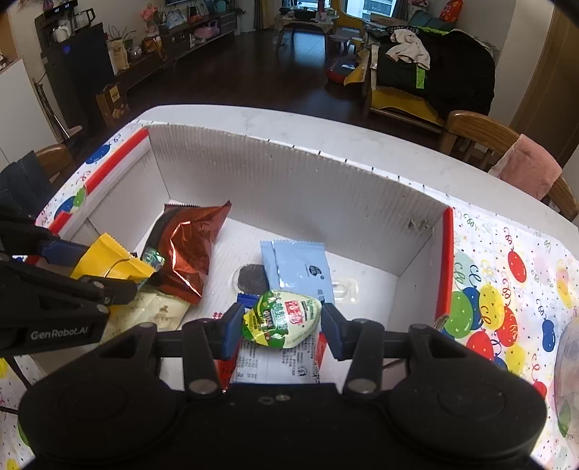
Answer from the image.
How far from the camera would you say the spot at pixel x=154, y=143 is in centimetres? Format: JSON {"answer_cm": 23.4}
Quick one: depth of the green-lidded jelly cup at x=282, y=320 in centimetres? Format: JSON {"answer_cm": 14.1}
Say how far the spot at pixel x=116, y=225 is from the green-lidded jelly cup at x=282, y=320. In centimetres, please. Format: JSON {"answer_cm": 19.3}
How far is the pale packet at x=152, y=313 from where the picture was taken in centimetres? Format: JSON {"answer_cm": 19.3}
